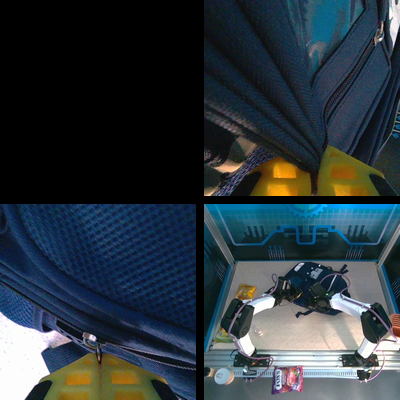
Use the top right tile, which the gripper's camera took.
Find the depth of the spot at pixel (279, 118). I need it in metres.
It's 0.060 metres away.

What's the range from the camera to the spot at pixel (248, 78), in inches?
The camera is 2.2 inches from the spot at pixel (248, 78).

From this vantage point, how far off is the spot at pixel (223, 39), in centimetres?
About 5.1 centimetres from the camera.

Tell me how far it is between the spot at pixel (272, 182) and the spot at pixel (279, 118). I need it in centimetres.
I get 2.4 centimetres.

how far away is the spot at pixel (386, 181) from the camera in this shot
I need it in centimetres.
Its depth is about 5.6 centimetres.

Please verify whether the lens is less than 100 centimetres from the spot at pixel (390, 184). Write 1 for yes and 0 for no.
1

